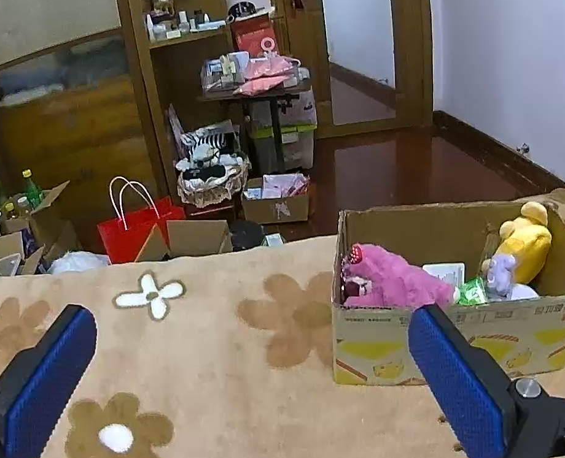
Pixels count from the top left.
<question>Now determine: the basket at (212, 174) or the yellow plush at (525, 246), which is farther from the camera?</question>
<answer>The basket.</answer>
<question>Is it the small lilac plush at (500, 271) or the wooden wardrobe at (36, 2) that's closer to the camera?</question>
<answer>The small lilac plush.</answer>
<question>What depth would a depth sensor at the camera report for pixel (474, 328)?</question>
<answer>About 266 millimetres.</answer>
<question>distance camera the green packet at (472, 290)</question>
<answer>About 318 millimetres.</answer>
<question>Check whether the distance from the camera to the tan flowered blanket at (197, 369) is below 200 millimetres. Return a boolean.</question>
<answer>False</answer>
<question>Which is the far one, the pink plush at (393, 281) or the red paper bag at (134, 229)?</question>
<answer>The red paper bag.</answer>
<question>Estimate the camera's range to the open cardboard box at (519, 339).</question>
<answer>About 268 millimetres.</answer>
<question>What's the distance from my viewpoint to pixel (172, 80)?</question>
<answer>About 1391 millimetres.</answer>
